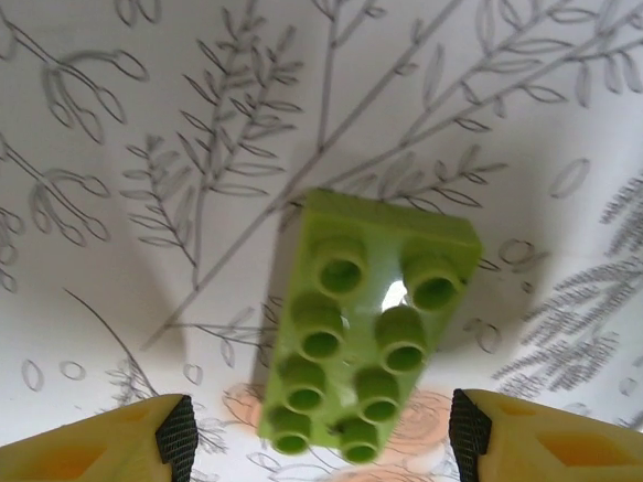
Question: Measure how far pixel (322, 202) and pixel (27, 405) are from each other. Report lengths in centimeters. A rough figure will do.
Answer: 10 centimeters

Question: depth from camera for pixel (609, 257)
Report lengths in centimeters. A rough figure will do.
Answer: 8 centimeters

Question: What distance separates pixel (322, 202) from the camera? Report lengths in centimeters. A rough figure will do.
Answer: 7 centimeters

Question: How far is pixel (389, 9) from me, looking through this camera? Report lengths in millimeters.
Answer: 62 millimeters

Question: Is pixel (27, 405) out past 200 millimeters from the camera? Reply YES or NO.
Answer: NO

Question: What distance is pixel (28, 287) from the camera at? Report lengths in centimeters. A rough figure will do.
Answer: 9 centimeters

